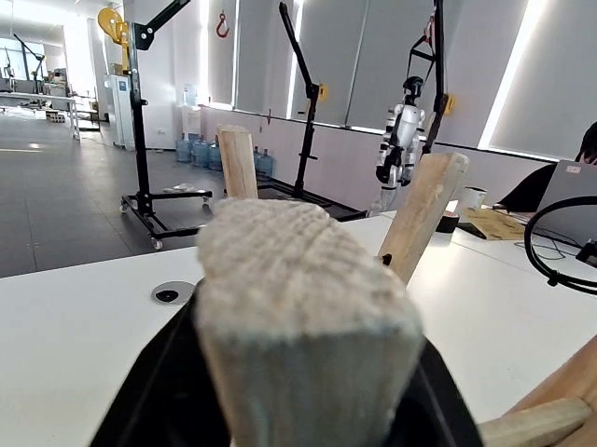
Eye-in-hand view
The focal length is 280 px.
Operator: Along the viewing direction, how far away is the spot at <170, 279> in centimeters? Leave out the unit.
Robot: 38.7
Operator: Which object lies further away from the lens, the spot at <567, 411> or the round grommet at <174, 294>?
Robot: round grommet at <174, 294>
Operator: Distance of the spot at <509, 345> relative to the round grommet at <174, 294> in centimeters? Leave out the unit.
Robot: 44.1
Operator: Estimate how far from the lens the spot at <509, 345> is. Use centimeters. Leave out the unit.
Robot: 37.1
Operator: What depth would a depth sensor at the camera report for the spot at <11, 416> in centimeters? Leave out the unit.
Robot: 20.5
